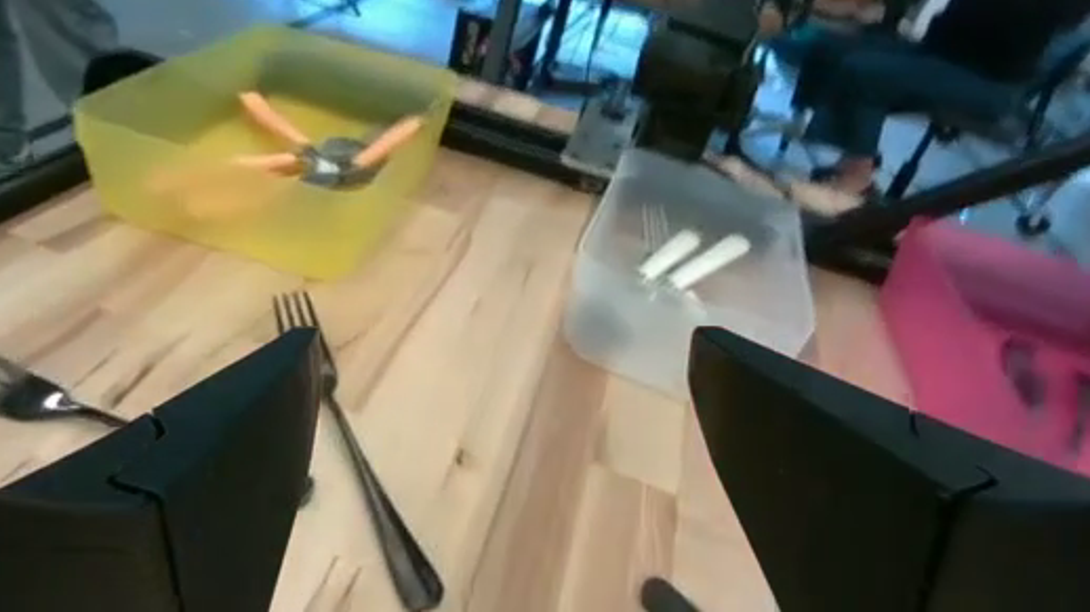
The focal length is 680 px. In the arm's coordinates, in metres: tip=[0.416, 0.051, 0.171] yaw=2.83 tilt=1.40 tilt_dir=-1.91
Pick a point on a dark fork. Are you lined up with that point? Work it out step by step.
Dark fork: pixel (417, 579)
Spot straight below the gripper: below the picture
Error right in the picture ≈ 0.014 m
Error up in the picture ≈ 0.076 m
Picture right, in the arm's axes = (cos(yaw), sin(yaw)) = (cos(2.83), sin(2.83)) = (-0.952, 0.307)
Picture up, in the arm's axes = (-sin(yaw), cos(yaw)) = (-0.307, -0.952)
Move = error right × picture right + error up × picture up = 0.014 × (-0.952, 0.307) + 0.076 × (-0.307, -0.952) = (-0.037, -0.068) m
New position = tip + move = (0.416, 0.051) + (-0.037, -0.068) = (0.379, -0.017) m
Distance to move = √((-0.037)² + (-0.068)²) = 0.077 m
Lined up (within 0.02 m)? 0.077 ≥ 0.02, so no
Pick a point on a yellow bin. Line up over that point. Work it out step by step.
Yellow bin: pixel (150, 146)
Spot straight below the gripper: below the picture
Error right in the picture ≈ -0.161 m
Error up in the picture ≈ 0.275 m
Picture right, in the arm's axes = (cos(yaw), sin(yaw)) = (cos(2.83), sin(2.83)) = (-0.952, 0.307)
Picture up, in the arm's axes = (-sin(yaw), cos(yaw)) = (-0.307, -0.952)
Move = error right × picture right + error up × picture up = -0.161 × (-0.952, 0.307) + 0.275 × (-0.307, -0.952) = (0.069, -0.311) m
New position = tip + move = (0.416, 0.051) + (0.069, -0.311) = (0.485, -0.260) m
Distance to move = √(0.069² + (-0.311)²) = 0.319 m
Lined up before the move (within 0.02 m)? 0.319 ≥ 0.02, so no
